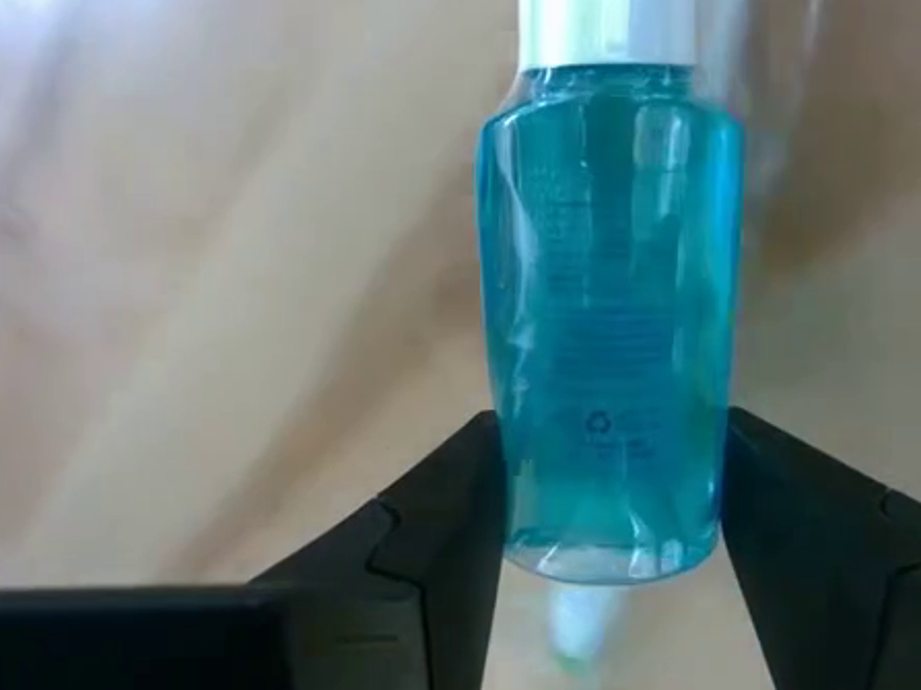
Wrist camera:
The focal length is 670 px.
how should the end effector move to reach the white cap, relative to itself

0.5cm to the left, 6.3cm up, 1.2cm back

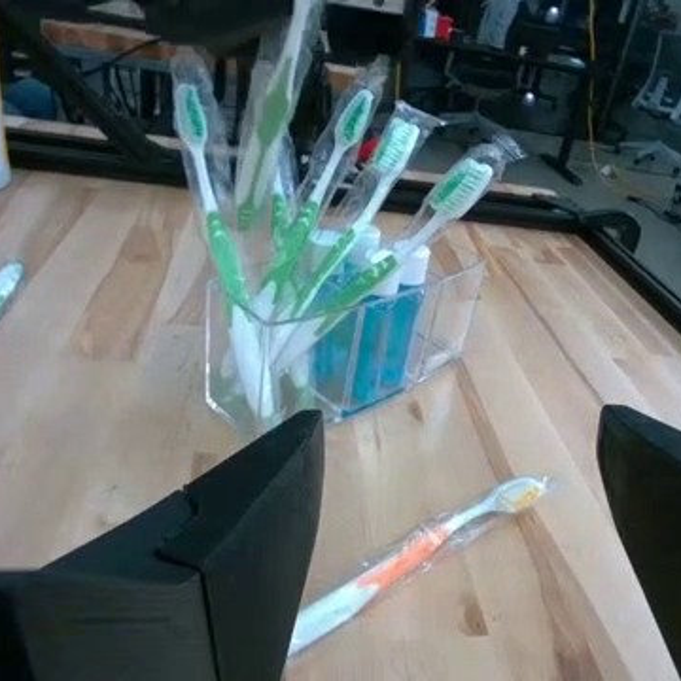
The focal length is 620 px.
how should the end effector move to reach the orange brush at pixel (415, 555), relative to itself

1.0cm to the left, 13.8cm down, 13.4cm forward

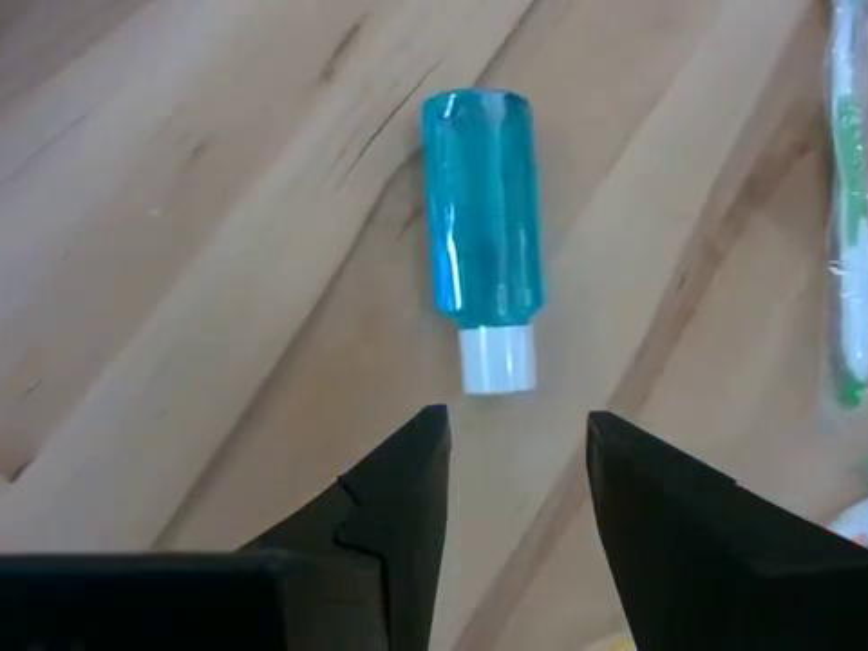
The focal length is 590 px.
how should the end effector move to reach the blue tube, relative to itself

0.5cm to the left, 2.3cm up, 7.5cm forward

